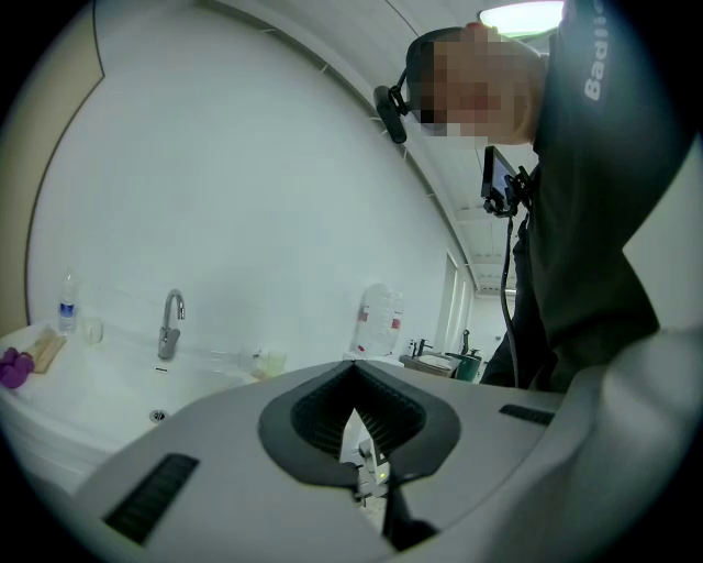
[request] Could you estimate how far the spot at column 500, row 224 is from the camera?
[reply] 1.913 meters
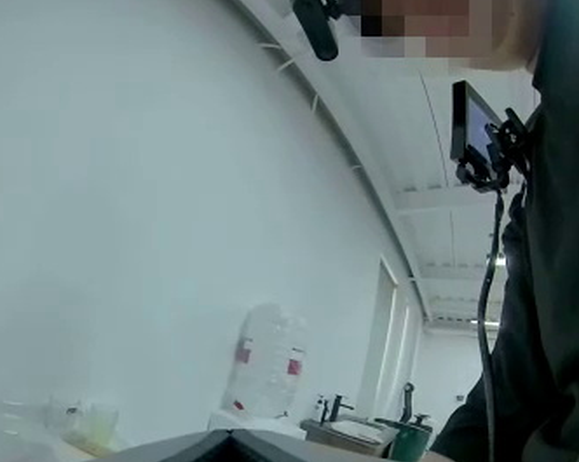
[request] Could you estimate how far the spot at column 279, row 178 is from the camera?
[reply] 1.365 meters
